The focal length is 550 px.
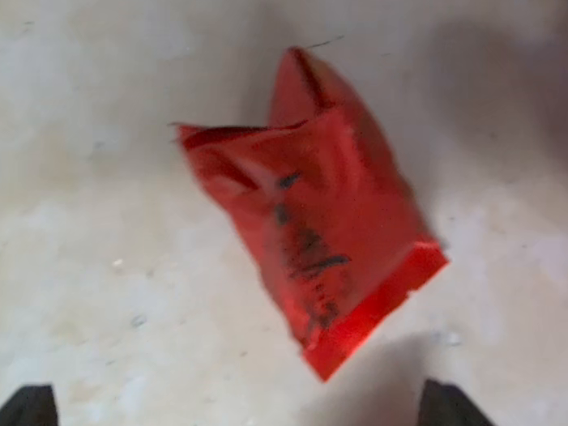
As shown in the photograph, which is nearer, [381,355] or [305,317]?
[305,317]

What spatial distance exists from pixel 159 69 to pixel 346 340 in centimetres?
10.0

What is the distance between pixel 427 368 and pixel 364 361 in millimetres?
20

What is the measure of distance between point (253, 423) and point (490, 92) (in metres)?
0.127

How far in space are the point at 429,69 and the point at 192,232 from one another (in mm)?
94

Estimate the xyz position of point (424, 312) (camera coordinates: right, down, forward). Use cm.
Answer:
(4.3, 2.8, 19.1)

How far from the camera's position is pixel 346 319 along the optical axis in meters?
0.165

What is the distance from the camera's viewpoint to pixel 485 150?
0.190 metres

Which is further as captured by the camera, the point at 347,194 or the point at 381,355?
the point at 381,355

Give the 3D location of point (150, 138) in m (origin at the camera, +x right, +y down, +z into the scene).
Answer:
(-0.046, -0.024, 0.180)

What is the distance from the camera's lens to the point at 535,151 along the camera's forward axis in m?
0.191

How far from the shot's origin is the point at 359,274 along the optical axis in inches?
6.09

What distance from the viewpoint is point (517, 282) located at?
19.3 cm

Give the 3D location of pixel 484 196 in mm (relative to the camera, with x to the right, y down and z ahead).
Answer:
(63, -7, 190)

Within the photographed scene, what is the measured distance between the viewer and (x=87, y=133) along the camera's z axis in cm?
17.8

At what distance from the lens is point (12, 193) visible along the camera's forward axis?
177mm

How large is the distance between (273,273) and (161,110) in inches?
2.56

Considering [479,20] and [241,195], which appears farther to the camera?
[479,20]

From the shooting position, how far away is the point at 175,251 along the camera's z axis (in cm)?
18.3

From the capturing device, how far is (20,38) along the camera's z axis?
174mm
